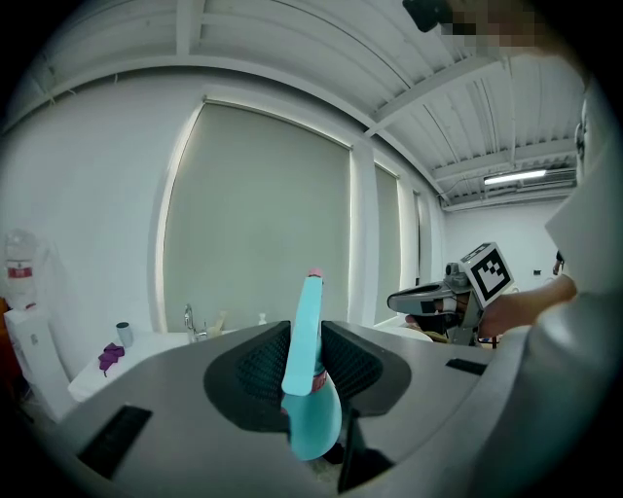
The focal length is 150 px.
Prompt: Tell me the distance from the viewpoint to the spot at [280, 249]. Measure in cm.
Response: 104.6 centimeters

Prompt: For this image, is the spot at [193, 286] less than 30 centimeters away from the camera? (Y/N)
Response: N

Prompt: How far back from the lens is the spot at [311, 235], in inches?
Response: 46.6 inches

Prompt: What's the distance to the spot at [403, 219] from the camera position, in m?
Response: 1.873 meters

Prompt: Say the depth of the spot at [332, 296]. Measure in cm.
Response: 126.9 centimeters

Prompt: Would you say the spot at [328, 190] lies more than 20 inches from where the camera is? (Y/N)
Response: Y

